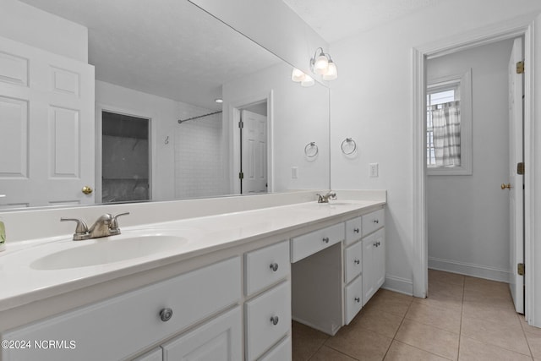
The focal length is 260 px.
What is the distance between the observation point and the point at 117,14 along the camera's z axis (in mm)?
1124

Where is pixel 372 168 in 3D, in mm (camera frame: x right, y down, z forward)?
(914, -106, 2377)

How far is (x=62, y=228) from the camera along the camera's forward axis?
948 millimetres

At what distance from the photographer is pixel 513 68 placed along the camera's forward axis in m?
1.89

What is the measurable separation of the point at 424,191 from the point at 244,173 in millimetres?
1474

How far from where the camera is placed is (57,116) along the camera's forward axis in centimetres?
93

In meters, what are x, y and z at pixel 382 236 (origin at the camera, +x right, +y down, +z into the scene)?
(0.93, 0.47, 2.21)

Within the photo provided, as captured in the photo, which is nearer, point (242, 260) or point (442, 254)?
point (242, 260)

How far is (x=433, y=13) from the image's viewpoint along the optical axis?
82.2 inches

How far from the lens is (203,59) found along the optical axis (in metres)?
1.48

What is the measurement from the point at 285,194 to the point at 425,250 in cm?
124

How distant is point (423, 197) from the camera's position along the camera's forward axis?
2.12m

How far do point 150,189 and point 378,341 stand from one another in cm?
153

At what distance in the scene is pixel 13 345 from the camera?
45 centimetres

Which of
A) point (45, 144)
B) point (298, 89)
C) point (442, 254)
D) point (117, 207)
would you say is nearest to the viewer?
point (45, 144)

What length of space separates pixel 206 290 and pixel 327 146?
2094 mm

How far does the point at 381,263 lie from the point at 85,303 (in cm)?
212

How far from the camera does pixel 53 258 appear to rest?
2.46ft

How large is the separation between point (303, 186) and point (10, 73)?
73.7 inches

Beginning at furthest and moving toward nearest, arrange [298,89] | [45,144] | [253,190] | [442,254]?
[442,254] → [298,89] → [253,190] → [45,144]

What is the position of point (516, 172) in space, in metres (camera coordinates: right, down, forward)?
(1.72, -0.06, 1.85)

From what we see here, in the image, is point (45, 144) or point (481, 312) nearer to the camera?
point (45, 144)

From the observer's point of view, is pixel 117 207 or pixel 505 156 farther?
pixel 505 156
